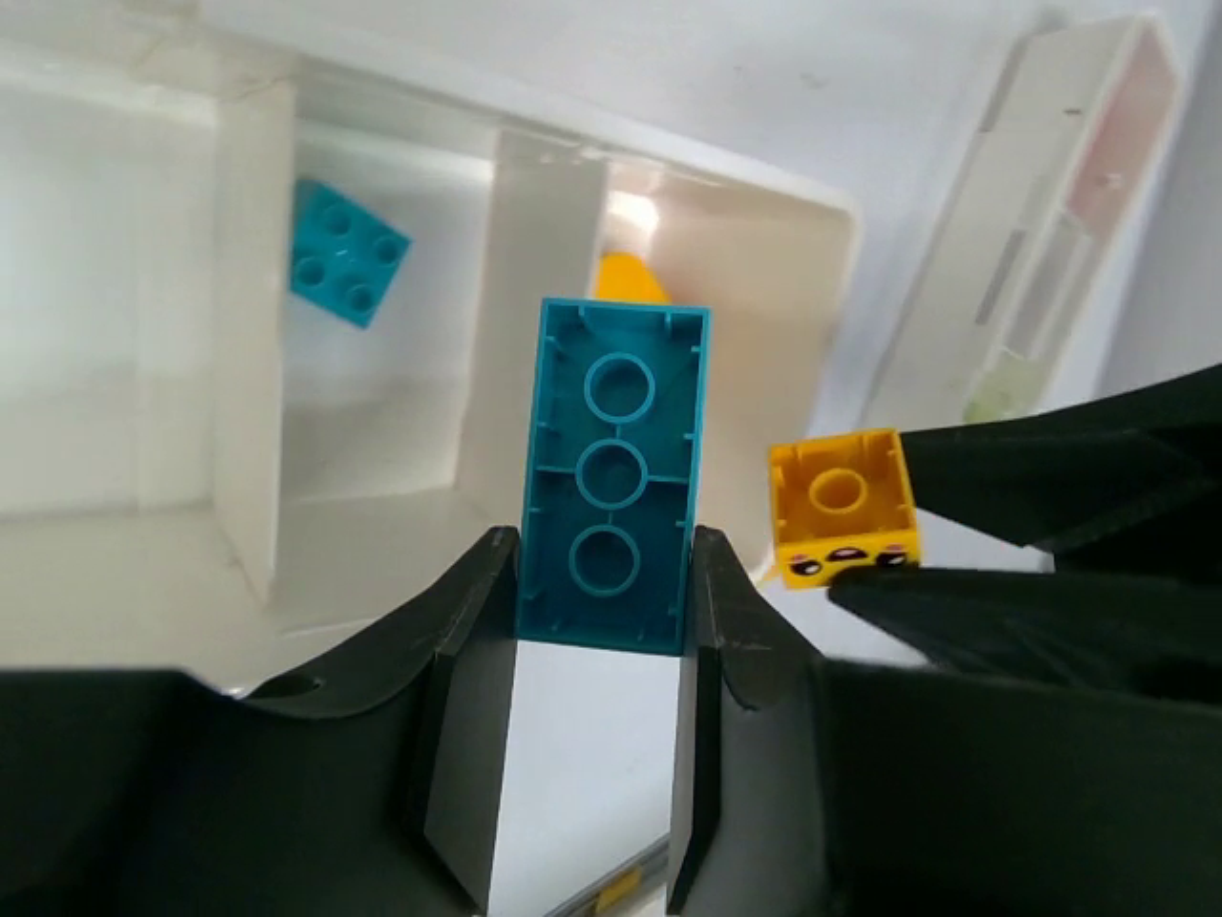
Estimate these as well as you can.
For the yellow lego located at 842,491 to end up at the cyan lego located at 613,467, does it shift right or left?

left

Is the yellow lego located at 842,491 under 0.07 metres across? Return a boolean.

True

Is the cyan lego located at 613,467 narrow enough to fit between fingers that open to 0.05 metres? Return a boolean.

True

